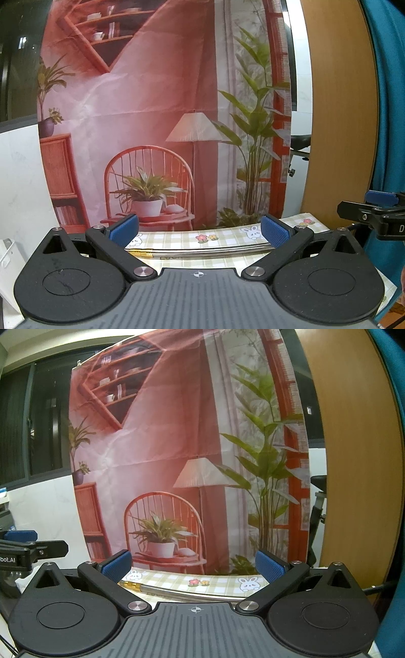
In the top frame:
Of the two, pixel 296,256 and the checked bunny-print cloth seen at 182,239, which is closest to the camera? pixel 296,256
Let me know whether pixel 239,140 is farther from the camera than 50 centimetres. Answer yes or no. Yes.
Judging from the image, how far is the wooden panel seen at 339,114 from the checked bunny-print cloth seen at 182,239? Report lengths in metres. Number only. 0.790
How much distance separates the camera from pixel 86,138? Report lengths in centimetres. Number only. 69.7
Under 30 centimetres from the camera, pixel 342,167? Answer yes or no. No.
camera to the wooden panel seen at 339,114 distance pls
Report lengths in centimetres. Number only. 57.9
